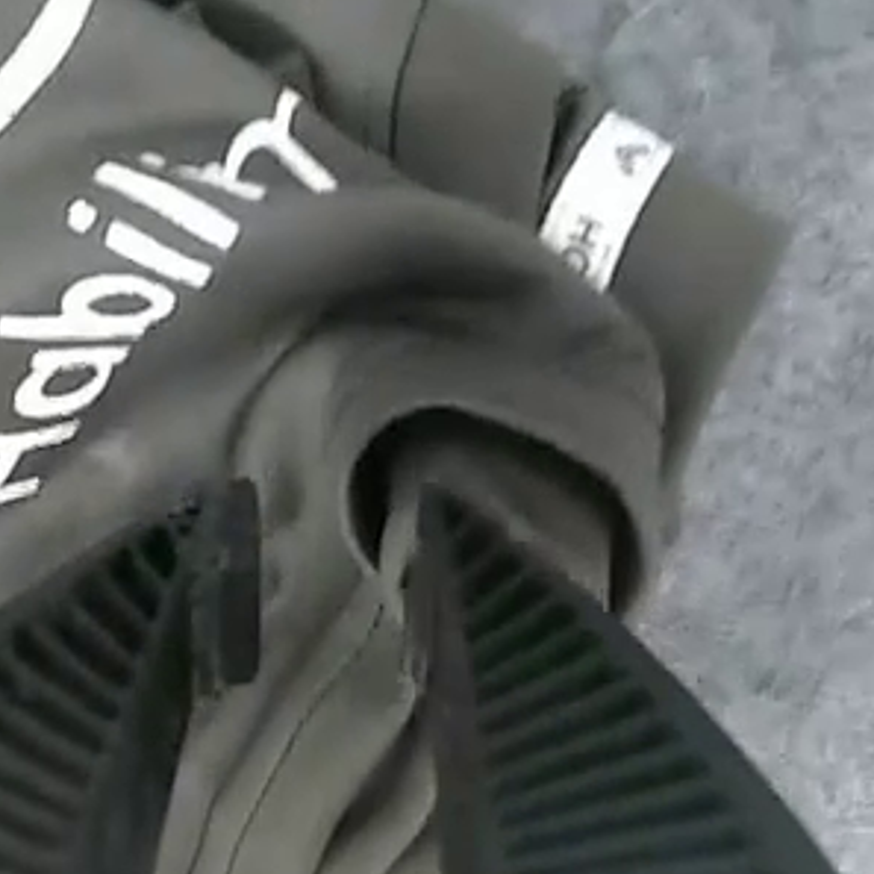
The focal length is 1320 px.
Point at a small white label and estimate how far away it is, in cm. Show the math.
Location: (607, 189)
Edge pixels: (562, 179), (639, 216)
Span in pixels = √((639 − 562)² + (216 − 179)²) = 85 px
True span ≈ 1.2 cm
Depth = focal length × true span / span in pixels = 1320 × 1.2 / 85 = 18.6 cm
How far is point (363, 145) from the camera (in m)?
0.17
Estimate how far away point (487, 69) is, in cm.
17.5
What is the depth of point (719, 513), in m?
0.20
